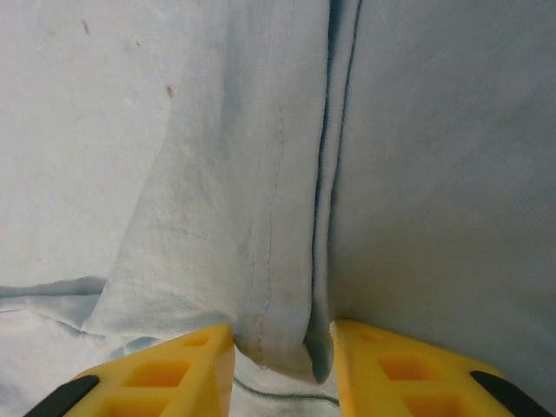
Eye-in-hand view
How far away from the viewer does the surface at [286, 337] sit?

Along the camera's viewing axis, the surface at [286, 337] is 3.6 inches out.

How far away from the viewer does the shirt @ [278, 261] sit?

Along the camera's viewing axis, the shirt @ [278, 261] is 3.6 inches out.

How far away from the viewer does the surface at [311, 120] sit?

Along the camera's viewing axis, the surface at [311, 120] is 3.2 inches out.

